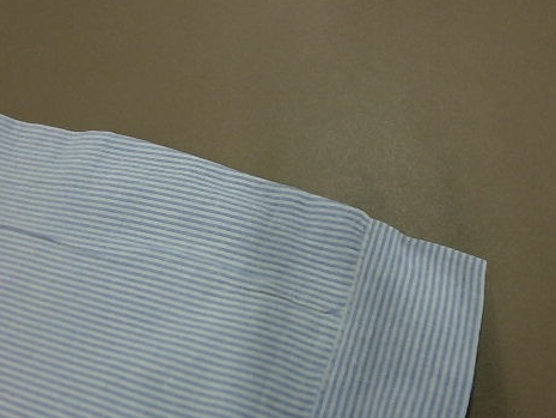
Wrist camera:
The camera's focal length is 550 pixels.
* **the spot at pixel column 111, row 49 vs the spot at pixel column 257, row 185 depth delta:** 54 mm.
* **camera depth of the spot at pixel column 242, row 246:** 211 mm.
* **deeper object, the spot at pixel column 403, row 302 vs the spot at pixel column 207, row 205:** The spot at pixel column 207, row 205.
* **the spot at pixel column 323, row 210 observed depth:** 212 mm.
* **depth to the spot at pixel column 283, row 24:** 266 mm.
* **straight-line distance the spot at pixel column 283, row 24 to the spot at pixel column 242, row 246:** 117 mm.
